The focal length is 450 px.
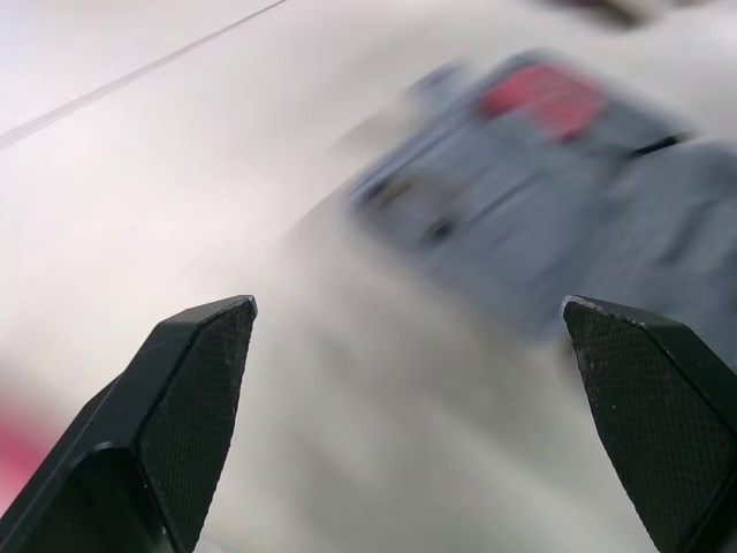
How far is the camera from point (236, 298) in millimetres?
96

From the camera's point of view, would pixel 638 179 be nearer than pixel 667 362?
No

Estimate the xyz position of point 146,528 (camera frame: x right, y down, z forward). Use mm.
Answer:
(-30, 34, 60)

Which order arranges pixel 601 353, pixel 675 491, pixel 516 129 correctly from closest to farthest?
pixel 675 491 → pixel 601 353 → pixel 516 129

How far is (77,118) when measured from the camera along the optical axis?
26.9 cm

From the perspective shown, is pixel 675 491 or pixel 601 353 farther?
pixel 601 353

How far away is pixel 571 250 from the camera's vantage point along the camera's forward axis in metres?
0.22

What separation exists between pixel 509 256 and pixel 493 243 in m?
0.01

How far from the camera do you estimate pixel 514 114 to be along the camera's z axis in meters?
0.28

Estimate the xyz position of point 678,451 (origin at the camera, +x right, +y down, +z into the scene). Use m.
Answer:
(0.045, 0.025, 0.065)

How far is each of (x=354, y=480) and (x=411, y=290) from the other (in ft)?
0.29

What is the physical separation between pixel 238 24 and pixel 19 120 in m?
0.17

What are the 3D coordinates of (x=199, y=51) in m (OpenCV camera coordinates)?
(-0.119, -0.159, 0.316)

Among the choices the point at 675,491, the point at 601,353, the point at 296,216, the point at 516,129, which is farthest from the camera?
the point at 516,129

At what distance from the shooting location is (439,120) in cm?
27.0

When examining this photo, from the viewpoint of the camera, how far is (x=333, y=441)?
152mm

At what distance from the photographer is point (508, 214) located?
0.771 ft

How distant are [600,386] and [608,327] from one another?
12mm

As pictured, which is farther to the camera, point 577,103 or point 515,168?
point 577,103

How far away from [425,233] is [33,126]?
0.24 m

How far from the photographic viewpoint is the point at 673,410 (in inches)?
2.61

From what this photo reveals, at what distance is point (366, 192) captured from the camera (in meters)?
0.23

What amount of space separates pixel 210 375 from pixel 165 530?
2.3cm
